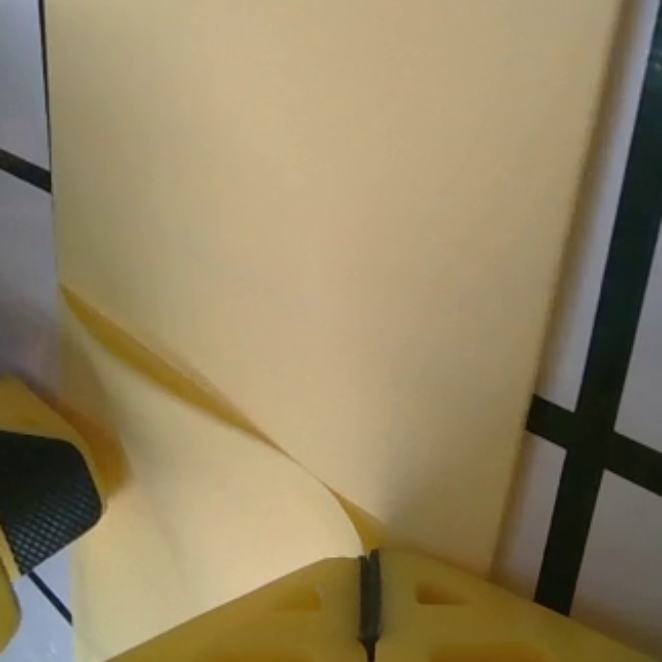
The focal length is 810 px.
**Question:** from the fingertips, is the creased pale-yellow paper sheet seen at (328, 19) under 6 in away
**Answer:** Yes

